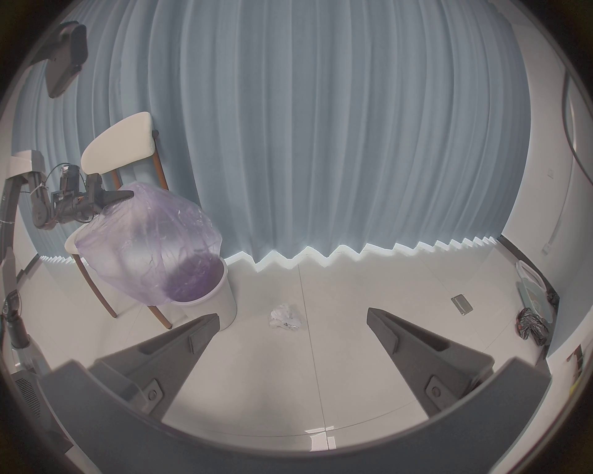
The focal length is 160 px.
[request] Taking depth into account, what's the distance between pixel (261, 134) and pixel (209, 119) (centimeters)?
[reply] 21.9 centimetres
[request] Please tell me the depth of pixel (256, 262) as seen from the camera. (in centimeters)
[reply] 81.4 centimetres
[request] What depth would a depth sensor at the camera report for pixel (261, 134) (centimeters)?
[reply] 55.1 centimetres
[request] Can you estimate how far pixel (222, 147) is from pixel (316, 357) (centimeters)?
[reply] 86.7 centimetres
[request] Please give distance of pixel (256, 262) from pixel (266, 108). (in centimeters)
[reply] 69.6 centimetres
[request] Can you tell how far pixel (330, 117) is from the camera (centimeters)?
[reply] 51.3 centimetres
